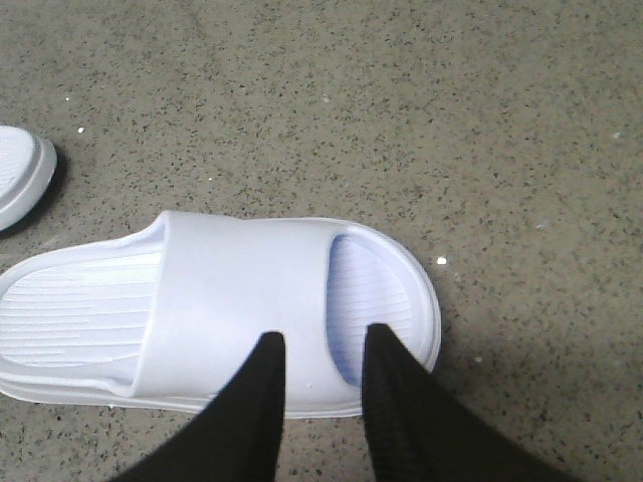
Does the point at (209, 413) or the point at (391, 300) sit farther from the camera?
The point at (391, 300).
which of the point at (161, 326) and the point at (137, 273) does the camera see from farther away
The point at (137, 273).
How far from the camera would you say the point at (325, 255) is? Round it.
About 23 cm.
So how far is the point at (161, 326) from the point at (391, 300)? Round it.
About 10 cm.
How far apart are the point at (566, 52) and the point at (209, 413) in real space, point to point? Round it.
About 31 cm.
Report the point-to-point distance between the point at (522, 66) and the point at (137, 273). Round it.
About 26 cm.
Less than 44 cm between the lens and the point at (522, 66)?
Yes.
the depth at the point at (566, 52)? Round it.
About 31 cm.
